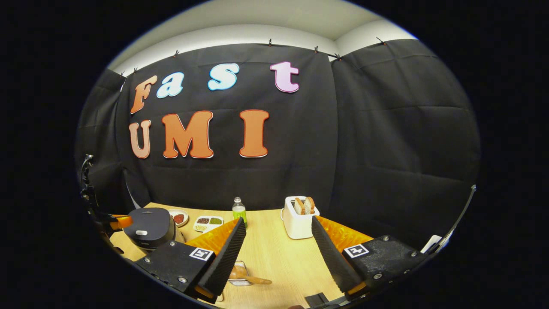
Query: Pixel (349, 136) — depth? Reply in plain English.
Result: I'd say 32.8 inches.
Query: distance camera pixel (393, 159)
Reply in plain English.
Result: Roughly 20.6 inches from the viewpoint.
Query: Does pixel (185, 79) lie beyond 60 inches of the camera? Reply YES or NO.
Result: NO
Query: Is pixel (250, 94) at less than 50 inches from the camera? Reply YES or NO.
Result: YES
